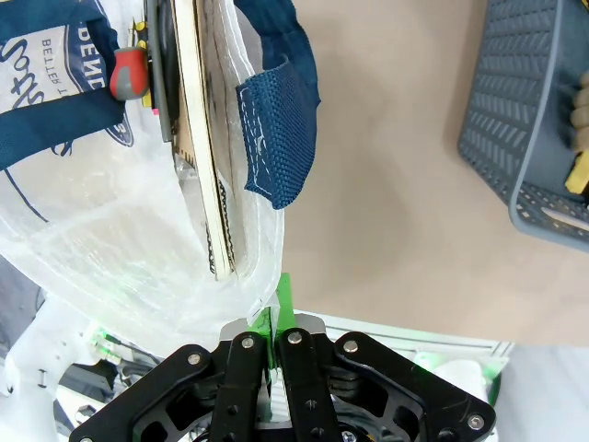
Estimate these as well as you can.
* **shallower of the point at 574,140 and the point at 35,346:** point at 574,140
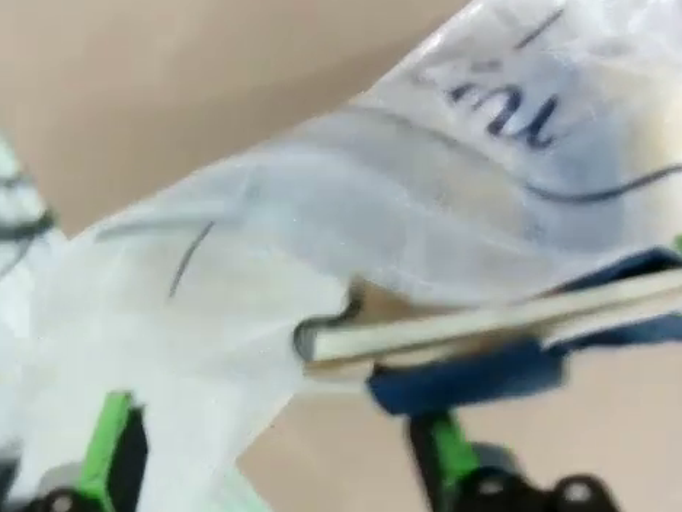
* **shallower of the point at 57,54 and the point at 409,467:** point at 57,54
